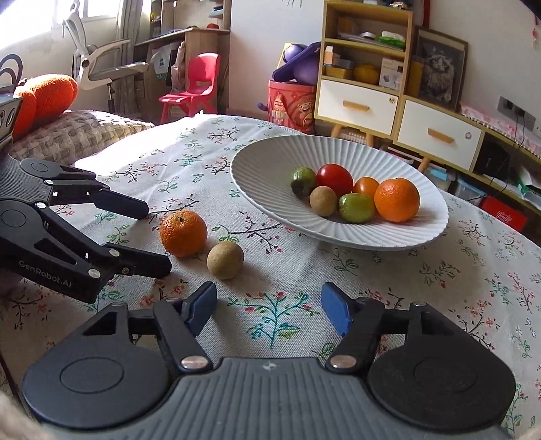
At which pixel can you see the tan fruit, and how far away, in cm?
[225,260], 16.2 cm

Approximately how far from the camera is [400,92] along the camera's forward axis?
824 mm

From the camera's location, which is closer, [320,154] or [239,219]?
[239,219]

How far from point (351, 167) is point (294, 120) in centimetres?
101.6

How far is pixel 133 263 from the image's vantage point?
13.8 centimetres

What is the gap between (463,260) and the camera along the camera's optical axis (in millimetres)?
199

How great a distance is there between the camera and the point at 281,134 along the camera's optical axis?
402mm

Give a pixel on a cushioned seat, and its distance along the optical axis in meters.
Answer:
(78, 129), 0.334 meters

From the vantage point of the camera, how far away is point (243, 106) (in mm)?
1585

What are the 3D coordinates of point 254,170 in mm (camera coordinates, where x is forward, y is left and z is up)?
(234, 13, 56)

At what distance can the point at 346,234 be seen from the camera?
6.82 inches

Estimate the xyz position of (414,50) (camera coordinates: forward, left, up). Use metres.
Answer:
(0.803, -0.683, 0.837)

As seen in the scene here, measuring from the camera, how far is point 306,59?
0.99 m

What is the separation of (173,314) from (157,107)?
2.15 metres

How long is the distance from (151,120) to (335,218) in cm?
199.3

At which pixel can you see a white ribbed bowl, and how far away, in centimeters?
(271, 159), 26.2 centimeters

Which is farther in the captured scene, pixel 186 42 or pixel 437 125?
pixel 186 42

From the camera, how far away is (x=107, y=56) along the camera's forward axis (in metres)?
1.33

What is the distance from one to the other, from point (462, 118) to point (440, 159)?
0.21 m

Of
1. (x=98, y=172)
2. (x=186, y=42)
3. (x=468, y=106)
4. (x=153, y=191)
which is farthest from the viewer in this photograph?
(x=186, y=42)
